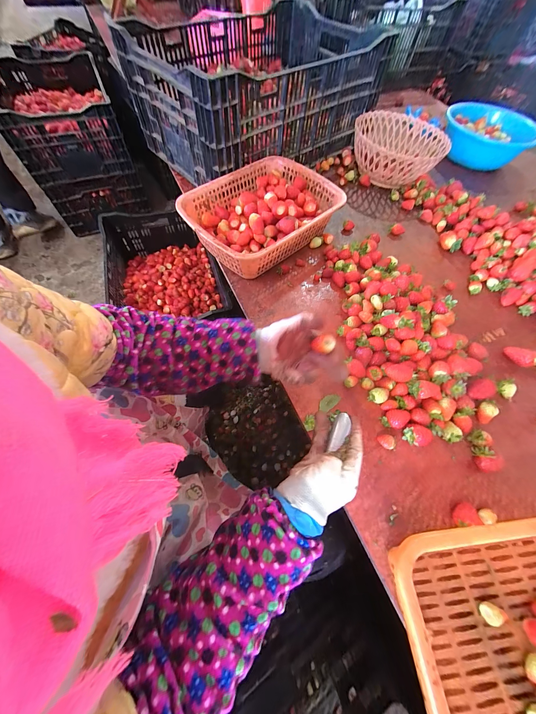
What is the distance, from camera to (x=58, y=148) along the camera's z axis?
928 mm

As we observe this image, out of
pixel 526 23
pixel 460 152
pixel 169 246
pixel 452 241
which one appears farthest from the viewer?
pixel 526 23

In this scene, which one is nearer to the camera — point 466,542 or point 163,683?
point 163,683

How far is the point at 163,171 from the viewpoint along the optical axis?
1.253 metres

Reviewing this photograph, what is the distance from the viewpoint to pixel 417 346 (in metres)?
0.414

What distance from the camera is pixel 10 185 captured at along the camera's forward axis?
1027mm

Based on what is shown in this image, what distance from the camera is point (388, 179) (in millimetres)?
668

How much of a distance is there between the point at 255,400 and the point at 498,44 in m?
2.668

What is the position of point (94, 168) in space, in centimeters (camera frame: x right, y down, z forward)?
(-73.8, -80.0, 101.0)

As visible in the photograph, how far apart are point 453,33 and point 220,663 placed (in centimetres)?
197.3

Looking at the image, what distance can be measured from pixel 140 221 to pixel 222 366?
3.344 ft

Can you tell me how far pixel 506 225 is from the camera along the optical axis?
579mm

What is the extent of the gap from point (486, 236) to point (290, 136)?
0.549 metres

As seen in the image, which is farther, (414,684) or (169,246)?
(169,246)

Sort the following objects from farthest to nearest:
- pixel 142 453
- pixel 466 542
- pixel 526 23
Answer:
1. pixel 526 23
2. pixel 466 542
3. pixel 142 453

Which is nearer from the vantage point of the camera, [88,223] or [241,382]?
[241,382]

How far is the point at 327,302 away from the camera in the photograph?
0.507m

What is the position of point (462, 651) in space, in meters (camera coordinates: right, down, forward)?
(0.226, 0.342, 0.276)

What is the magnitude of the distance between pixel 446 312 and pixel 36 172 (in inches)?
60.14

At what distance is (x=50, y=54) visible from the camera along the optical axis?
3.718 ft

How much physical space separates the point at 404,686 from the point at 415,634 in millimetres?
151

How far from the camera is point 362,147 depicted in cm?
64.0

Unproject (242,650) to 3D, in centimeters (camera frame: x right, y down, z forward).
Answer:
(-2.2, 25.9, 21.0)
